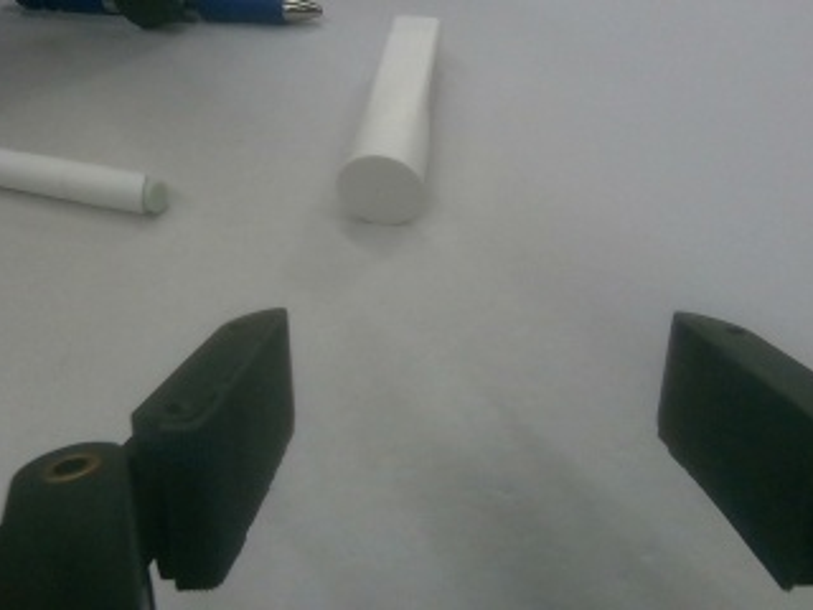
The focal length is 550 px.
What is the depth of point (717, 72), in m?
0.221
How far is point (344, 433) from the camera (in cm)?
13.9
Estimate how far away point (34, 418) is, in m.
0.140
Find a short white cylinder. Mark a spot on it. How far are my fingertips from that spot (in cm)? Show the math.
Where the fingertips would meet: at (469, 336), depth: about 11.2 cm
Short white cylinder: at (397, 115), depth: about 16.9 cm
Forward = object depth - fingertip depth = 16.9 - 11.2 = 5.7 cm
Right of the fingertips: about -1.8 cm
Down from the fingertips: about -6.4 cm
Total distance = sqrt(forward^2 + right^2 + down^2) = sqrt(5.7^2 + (-1.8)^2 + (-6.4)^2) = 8.8 cm
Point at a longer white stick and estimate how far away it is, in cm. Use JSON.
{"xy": [16, 166], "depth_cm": 17.9}
